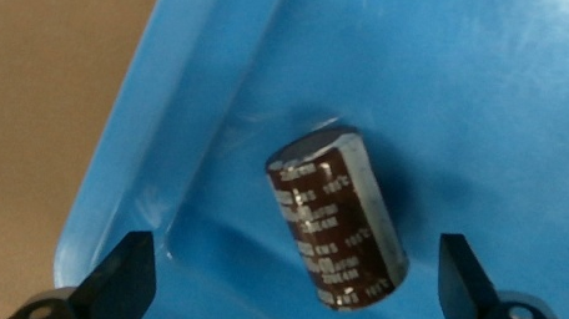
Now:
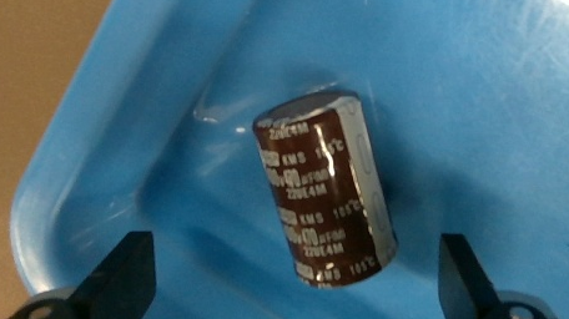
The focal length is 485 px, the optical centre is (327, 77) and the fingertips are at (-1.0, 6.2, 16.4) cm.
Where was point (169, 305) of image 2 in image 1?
out of view
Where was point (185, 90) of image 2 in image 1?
[202, 135]
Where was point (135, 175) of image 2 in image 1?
[163, 218]
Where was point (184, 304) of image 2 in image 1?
out of view
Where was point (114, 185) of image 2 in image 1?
[144, 228]
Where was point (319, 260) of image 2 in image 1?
[337, 286]
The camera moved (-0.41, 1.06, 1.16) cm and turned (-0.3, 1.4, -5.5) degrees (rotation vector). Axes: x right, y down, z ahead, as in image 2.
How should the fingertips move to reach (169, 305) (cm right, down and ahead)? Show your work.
In image 1: out of view, so can't triangulate
Depth by eye ≈ 15.0 cm
Right of the camera = (x − centre x) × depth ÷ focal length = (169 − 327) × 15.0 ÷ 485 = -4.9 cm
Down from the camera = (y − centre y) × depth ÷ focal length = (305 − 77) × 15.0 ÷ 485 = 7.1 cm
Offset = (right, down, depth) − fingertips = (-4.9, 7.1, 15.0) − (-1.0, 6.2, 16.4) = (-3.9, 0.9, -1.4) cm
Would the fingertips close on that exact spot? maybe
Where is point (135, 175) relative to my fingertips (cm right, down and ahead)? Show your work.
In image 1: (163, 218)
Lens distortion: small
Corrected for the turn = (163, 218) rotated by (0.3, -1.4, 5.5) degrees = (137, 199)
Parallax in y = 199 − 175 = 24 px
Pixels from centre = 199 − 77 = 122 px
Depth = (focal length × move down − pixels from centre × move ahead) ÷ parallax = (485 × 1.06 − 122 × 1.16) ÷ 24 = (514.1 − 141.52) ÷ 24 = 372.58 ÷ 24 = 15.5 cm
Right of the camera = (x − centre x) × depth ÷ focal length = (135 − 327) × 15.5 ÷ 485 = -6.1 cm
Down from the camera = (y − centre y) × depth ÷ focal length = (175 − 77) × 15.5 ÷ 485 = 3.1 cm
Offset = (right, down, depth) − fingertips = (-6.1, 3.1, 15.5) − (-1.0, 6.2, 16.4) = (-5.1, -3.1, -0.9) cm
Would the fingertips close on that exact spot? no
